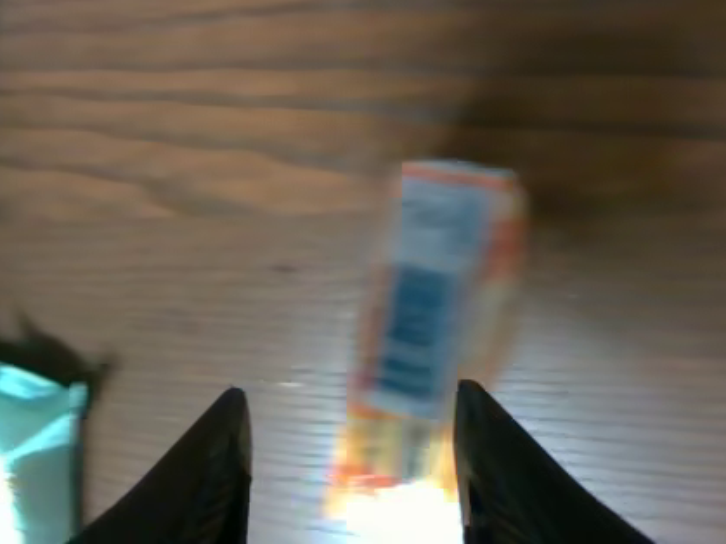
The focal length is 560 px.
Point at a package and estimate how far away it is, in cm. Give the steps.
Position in the image: (434, 333)
Edge pixels: (404, 485), (467, 166)
Size in pixels = √((467 - 404)² + (485 - 166)²) = 325 px
Actual size ≈ 6.2 cm
Distance = focal length × actual size / size in pixels = 560 × 6.2 / 325 = 10.7 cm
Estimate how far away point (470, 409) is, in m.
0.084
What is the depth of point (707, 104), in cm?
13.6
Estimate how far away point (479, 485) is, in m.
0.078
